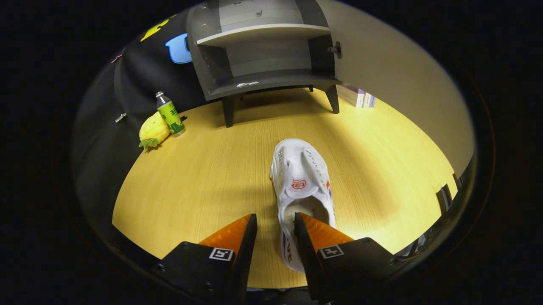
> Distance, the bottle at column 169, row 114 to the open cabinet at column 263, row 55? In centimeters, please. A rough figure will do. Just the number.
44
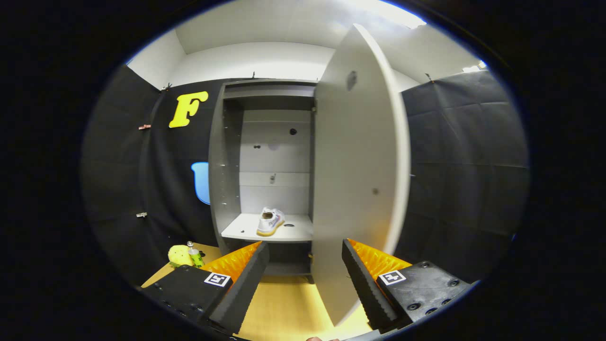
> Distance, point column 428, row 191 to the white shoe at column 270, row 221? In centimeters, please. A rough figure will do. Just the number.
84
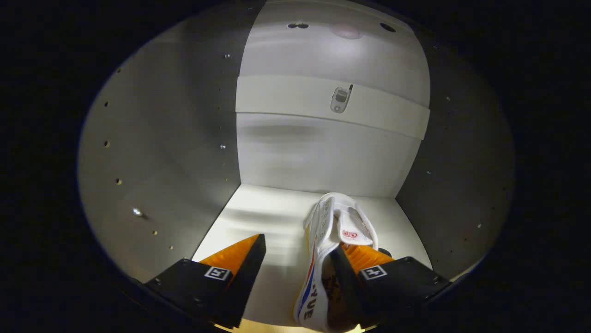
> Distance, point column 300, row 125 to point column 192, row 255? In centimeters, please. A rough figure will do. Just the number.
25
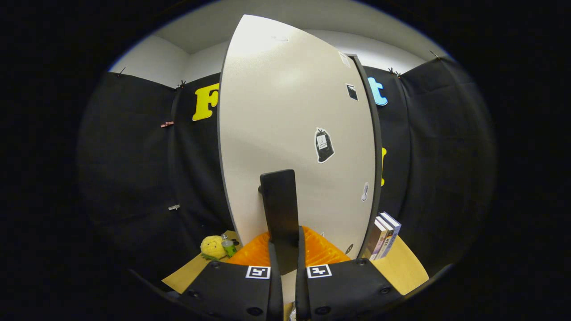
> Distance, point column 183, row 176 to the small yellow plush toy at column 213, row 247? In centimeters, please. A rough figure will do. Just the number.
57
